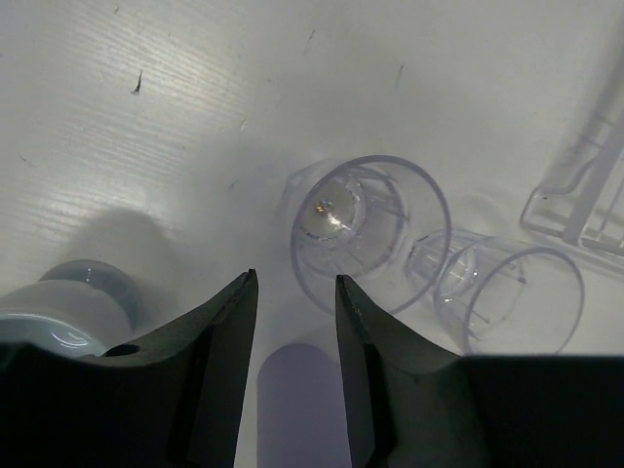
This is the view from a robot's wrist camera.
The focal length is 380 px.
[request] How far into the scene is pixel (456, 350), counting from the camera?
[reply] 13.1 in
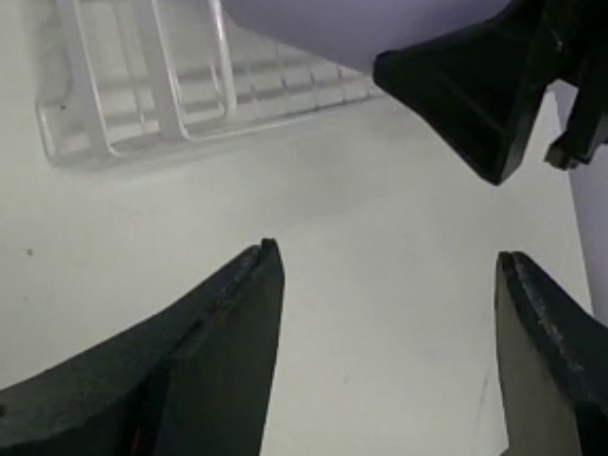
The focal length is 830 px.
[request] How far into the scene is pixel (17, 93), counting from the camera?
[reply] 16.9 in
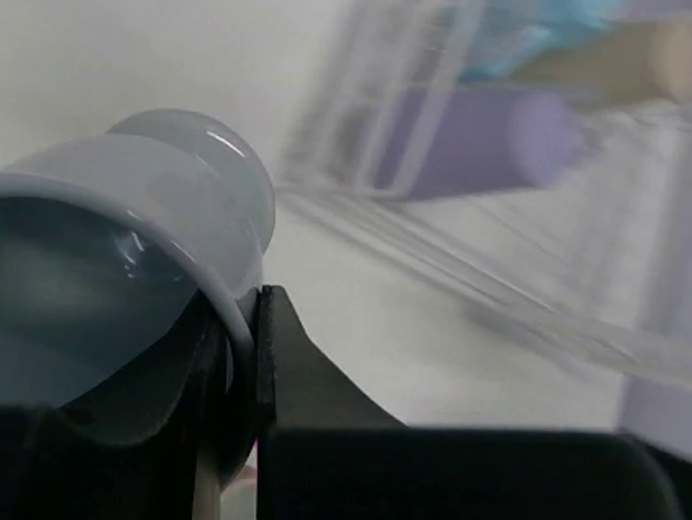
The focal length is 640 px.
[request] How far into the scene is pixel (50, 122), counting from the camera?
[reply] 15.1 in
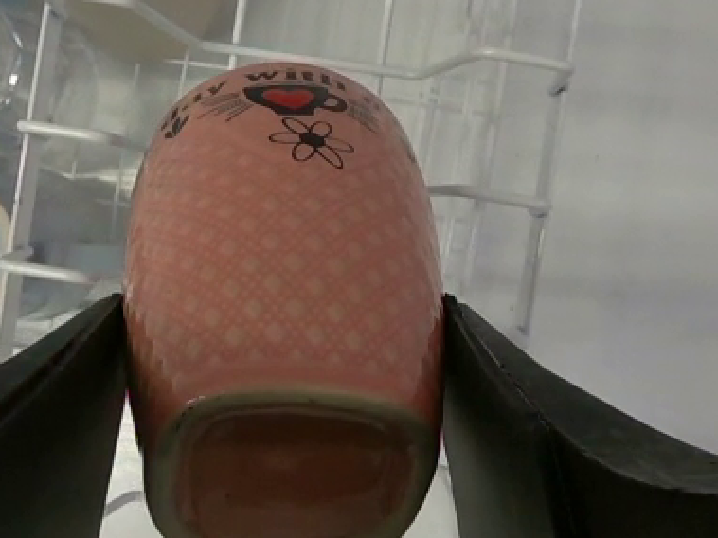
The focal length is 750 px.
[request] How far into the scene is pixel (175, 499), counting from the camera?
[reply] 4.8 in
